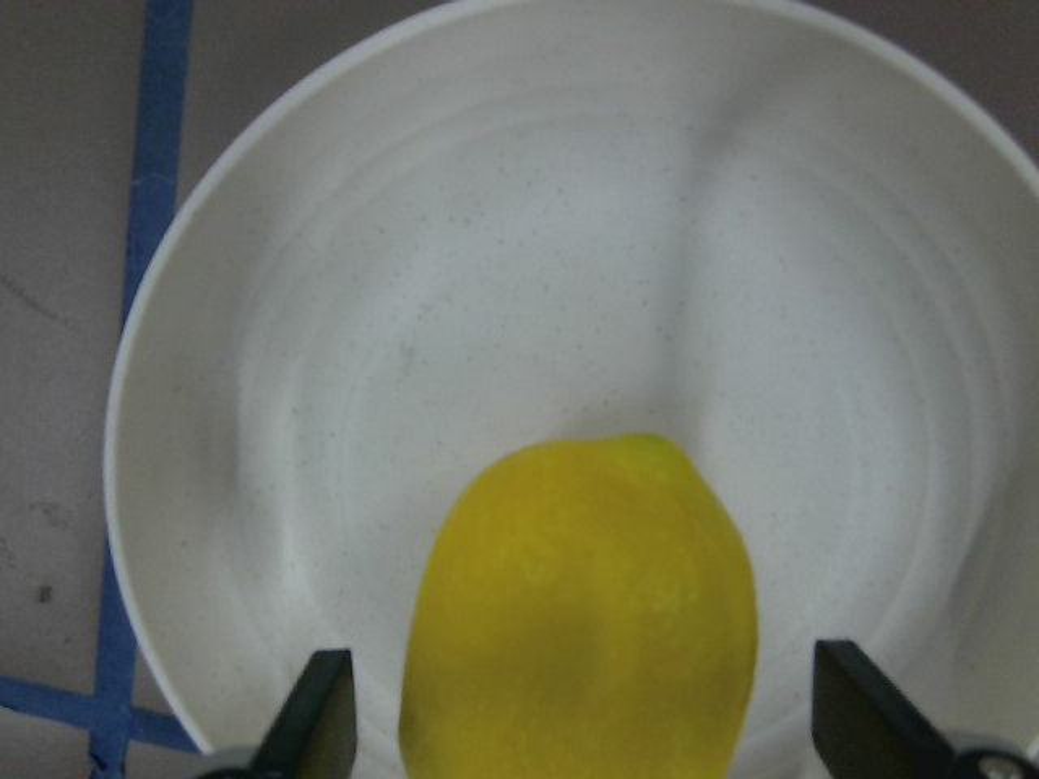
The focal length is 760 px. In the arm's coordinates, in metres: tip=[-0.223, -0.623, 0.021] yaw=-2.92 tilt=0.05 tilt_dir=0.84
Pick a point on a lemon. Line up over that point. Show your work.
Lemon: at (582, 645)
Spot straight below the gripper: (578, 661)
Gap right in the image ≈ 0.000 m
Gap up in the image ≈ 0.020 m
Image right, in the arm's axes = (cos(yaw), sin(yaw)) = (cos(-2.92), sin(-2.92)) = (-0.976, -0.220)
Image up, in the arm's axes = (-sin(yaw), cos(yaw)) = (0.220, -0.976)
Move = gap right × image right + gap up × image up = 0.000 × (-0.976, -0.220) + 0.020 × (0.220, -0.976) = (0.004, -0.020) m
Target = tip + move = (-0.223, -0.623) + (0.004, -0.020) = (-0.219, -0.643) m
Length of the move = √(0.004² + (-0.020)²) = 0.02040 m
Lined up already (within 0.02 m)? 0.02040 ≥ 0.02, so no
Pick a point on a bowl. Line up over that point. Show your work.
Bowl: at (723, 228)
Spot straight below the gripper: (578, 661)
Gap right in the image ≈ 0.031 m
Gap up in the image ≈ 0.089 m
Image right, in the arm's axes = (cos(yaw), sin(yaw)) = (cos(-2.92), sin(-2.92)) = (-0.976, -0.220)
Image up, in the arm's axes = (-sin(yaw), cos(yaw)) = (0.220, -0.976)
Move = gap right × image right + gap up × image up = 0.031 × (-0.976, -0.220) + 0.089 × (0.220, -0.976) = (-0.011, -0.094) m
Target = tip + move = (-0.223, -0.623) + (-0.011, -0.094) = (-0.234, -0.717) m
Length of the move = √((-0.011)² + (-0.094)²) = 0.095 m
Lined up already (within 0.02 m)? 0.095 ≥ 0.02, so no
